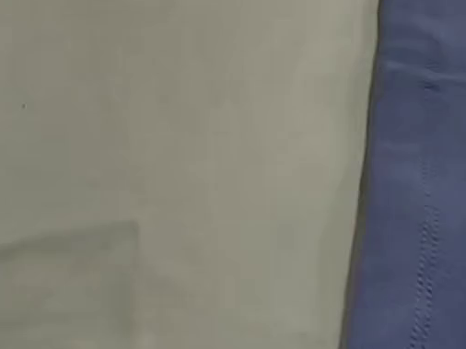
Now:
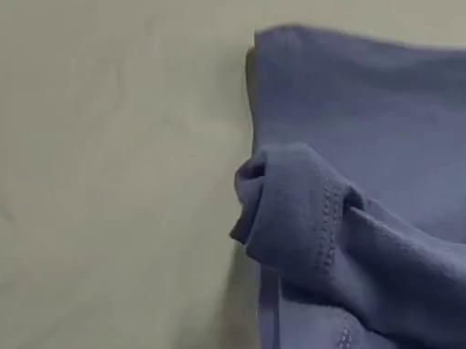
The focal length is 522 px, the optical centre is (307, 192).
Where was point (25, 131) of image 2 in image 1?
out of view
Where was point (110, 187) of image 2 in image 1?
out of view
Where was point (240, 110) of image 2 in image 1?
out of view
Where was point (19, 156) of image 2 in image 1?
out of view
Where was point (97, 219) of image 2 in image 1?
out of view
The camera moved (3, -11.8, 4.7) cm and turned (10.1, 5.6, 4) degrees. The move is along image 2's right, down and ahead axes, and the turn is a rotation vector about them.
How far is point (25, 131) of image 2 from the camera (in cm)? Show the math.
In image 1: out of view, so can't triangulate
Depth ≈ 25.2 cm
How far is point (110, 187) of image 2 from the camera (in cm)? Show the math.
In image 1: out of view, so can't triangulate
Depth ≈ 23.0 cm
